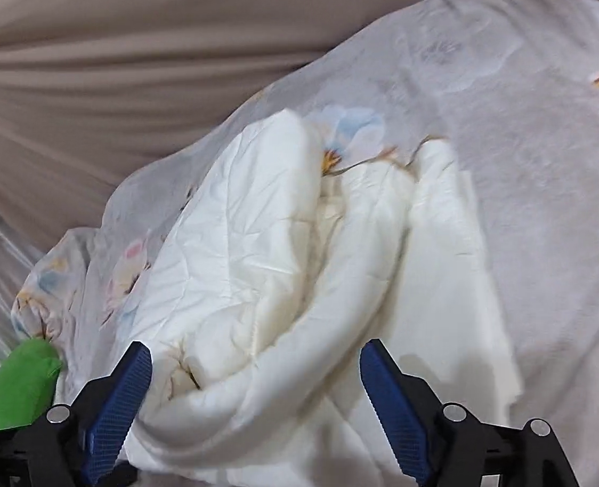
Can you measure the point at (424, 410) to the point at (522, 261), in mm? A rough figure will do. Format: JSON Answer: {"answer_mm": 194}
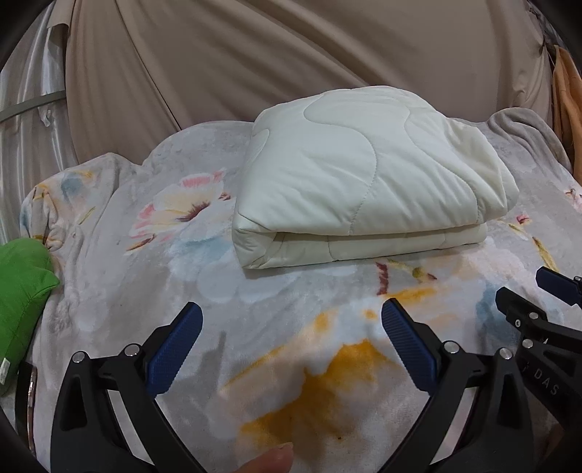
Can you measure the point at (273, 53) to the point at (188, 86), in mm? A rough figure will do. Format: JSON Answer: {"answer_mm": 226}
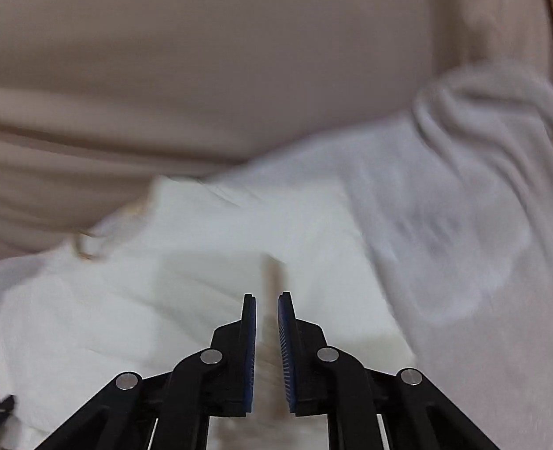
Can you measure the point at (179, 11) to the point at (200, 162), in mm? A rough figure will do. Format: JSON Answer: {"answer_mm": 196}
